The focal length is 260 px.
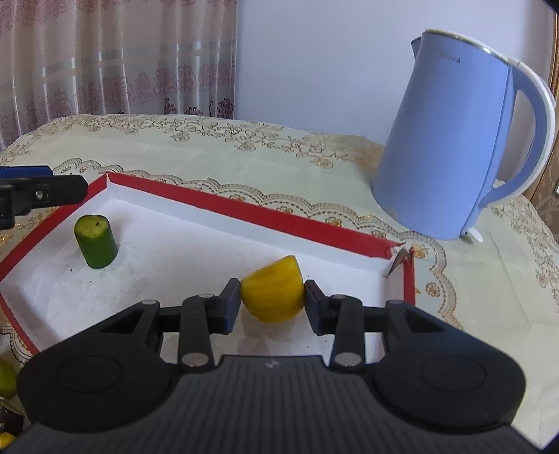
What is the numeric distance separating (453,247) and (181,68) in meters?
1.171

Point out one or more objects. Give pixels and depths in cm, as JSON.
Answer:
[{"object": "kettle", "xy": [454, 139], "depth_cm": 20.7}]

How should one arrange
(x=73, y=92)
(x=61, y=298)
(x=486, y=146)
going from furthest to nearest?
(x=73, y=92), (x=486, y=146), (x=61, y=298)

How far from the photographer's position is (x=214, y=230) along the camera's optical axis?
0.237m

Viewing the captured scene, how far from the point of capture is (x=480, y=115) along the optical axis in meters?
0.179

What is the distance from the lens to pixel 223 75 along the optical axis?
3.676 feet

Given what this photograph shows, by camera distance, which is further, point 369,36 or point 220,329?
point 369,36

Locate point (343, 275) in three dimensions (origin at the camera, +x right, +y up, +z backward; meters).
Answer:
(0.060, -0.045, -0.206)

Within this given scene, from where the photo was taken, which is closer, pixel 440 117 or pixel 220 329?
pixel 220 329

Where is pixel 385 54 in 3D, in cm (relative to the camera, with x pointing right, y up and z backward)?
(39.3, 57.3, -69.6)

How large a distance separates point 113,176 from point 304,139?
32.0cm

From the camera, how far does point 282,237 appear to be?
0.221 metres

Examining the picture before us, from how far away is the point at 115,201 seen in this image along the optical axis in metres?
0.263

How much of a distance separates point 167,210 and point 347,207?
19.7cm

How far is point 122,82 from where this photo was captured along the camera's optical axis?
29.71 inches

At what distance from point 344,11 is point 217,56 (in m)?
0.634

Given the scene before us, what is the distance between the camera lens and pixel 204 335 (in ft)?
0.226

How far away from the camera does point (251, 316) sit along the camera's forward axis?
0.174m
